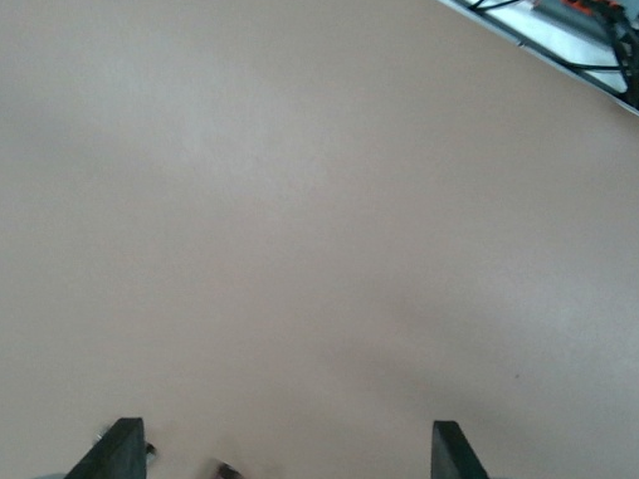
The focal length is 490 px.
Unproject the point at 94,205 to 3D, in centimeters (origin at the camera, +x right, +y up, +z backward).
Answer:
(-26.0, 3.9, -56.5)

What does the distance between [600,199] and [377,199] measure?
0.801 feet

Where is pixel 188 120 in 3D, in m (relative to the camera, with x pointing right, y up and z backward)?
(-0.148, 0.134, -0.554)

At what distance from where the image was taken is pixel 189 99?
55.2 cm

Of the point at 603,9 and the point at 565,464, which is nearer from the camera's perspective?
the point at 603,9

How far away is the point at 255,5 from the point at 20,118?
29.9 centimetres

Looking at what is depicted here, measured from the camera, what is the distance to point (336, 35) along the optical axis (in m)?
0.54

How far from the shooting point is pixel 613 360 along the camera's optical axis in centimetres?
54.4

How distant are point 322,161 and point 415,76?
0.449 feet

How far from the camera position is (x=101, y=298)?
1.872 ft

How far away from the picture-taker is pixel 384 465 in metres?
0.56

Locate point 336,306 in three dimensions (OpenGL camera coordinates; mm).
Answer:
(19, -77, -557)

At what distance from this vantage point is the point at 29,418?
0.58 m

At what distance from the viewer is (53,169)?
56.5 centimetres

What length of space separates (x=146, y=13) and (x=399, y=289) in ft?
1.37

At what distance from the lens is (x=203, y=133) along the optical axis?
1.816 feet

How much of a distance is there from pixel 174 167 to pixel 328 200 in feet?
0.59

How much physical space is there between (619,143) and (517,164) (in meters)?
0.11

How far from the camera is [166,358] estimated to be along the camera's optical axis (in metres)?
0.57
